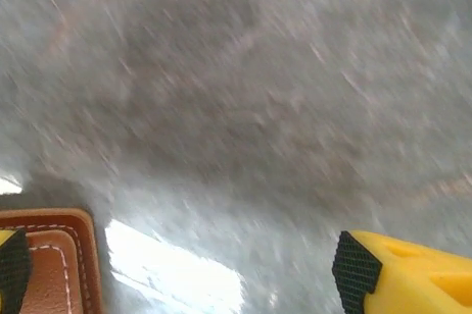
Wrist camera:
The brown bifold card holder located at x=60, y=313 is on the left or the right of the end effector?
I'd say left.
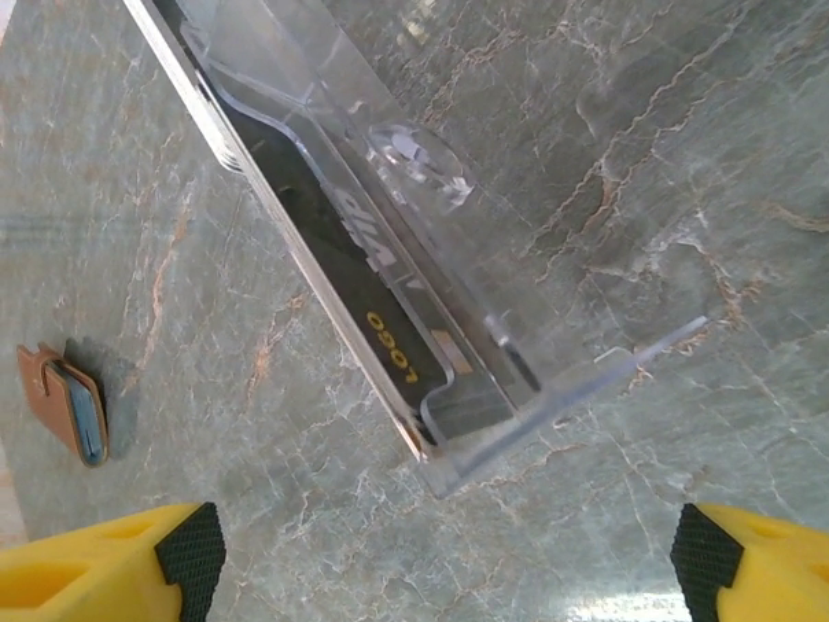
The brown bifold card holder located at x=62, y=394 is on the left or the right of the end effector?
I'd say left.
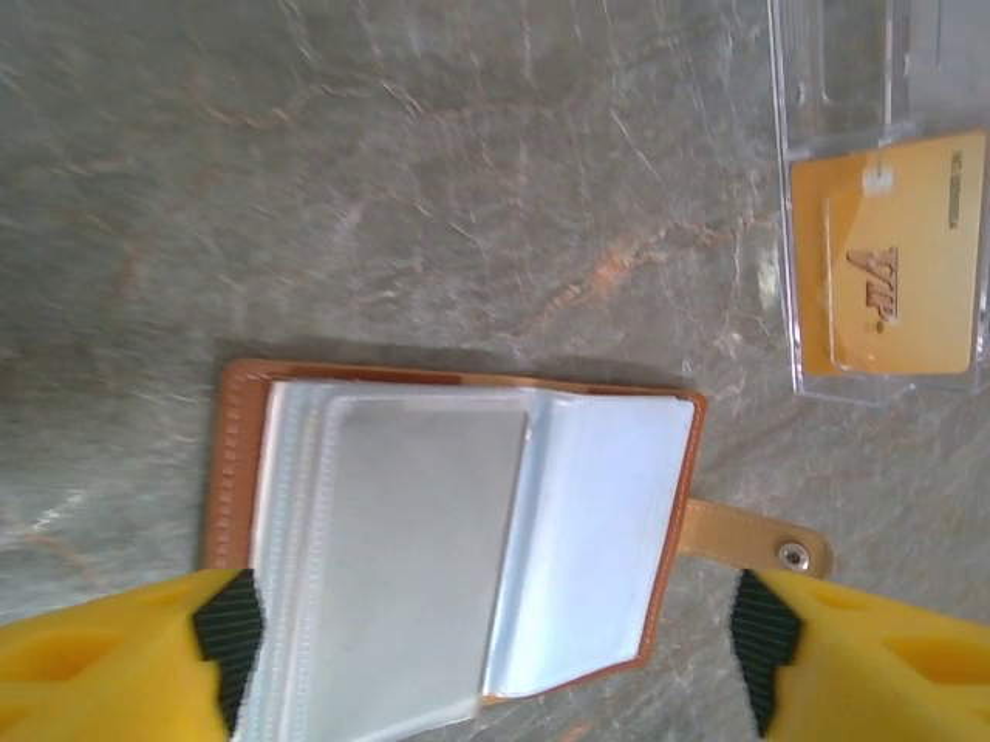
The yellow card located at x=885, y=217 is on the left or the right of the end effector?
I'd say right.
